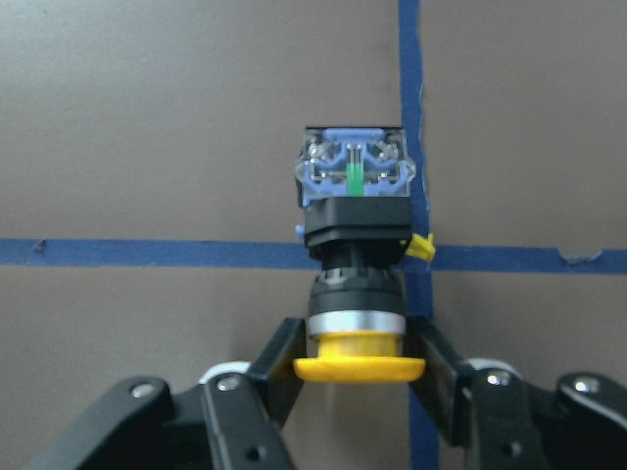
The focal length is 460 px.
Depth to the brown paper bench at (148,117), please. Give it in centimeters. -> 17.6 centimeters
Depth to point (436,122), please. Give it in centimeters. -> 17.8 centimeters
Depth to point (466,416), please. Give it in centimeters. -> 9.8 centimeters
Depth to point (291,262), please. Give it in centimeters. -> 16.2 centimeters
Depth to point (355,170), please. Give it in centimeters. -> 14.0 centimeters
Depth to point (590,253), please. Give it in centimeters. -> 16.5 centimeters
